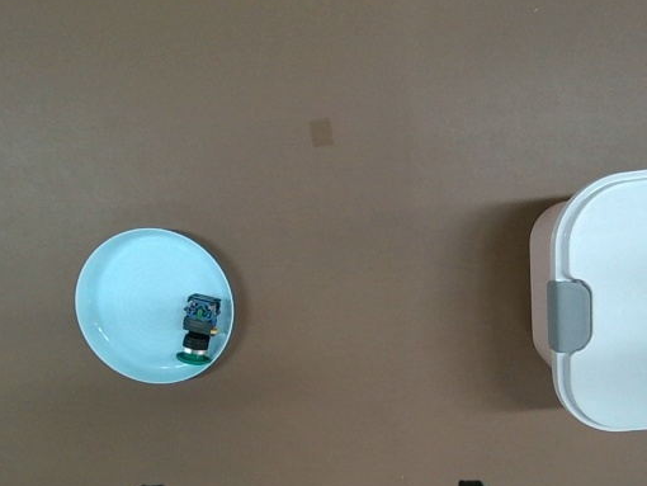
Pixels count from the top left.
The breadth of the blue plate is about 18.2 cm.
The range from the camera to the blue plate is 58.0 cm.
